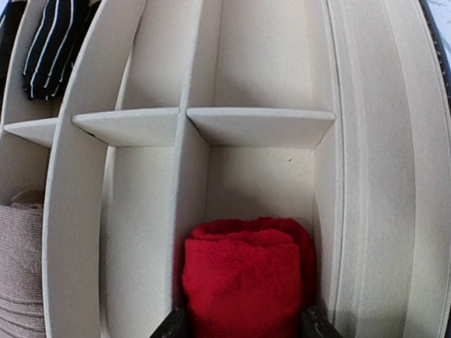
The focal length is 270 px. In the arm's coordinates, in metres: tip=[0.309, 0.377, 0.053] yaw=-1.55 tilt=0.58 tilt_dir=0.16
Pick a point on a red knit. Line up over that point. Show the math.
Red knit: at (249, 277)
Going straight down, the gripper lands at: (244, 320)
Offset right in the image ≈ 0.003 m
Offset up in the image ≈ 0.020 m
Image right, in the arm's axes = (cos(yaw), sin(yaw)) = (cos(-1.55), sin(-1.55)) = (0.021, -1.000)
Image up, in the arm's axes = (-sin(yaw), cos(yaw)) = (1.000, 0.021)
Move = offset right × image right + offset up × image up = 0.003 × (0.021, -1.000) + 0.020 × (1.000, 0.021) = (0.020, -0.003) m
Goal = tip + move = (0.309, 0.377) + (0.020, -0.003) = (0.329, 0.374) m
Distance to move = √(0.020² + (-0.003)²) = 0.02022 m
Already lined up (within 0.02 m)? 0.02022 ≥ 0.02, so no
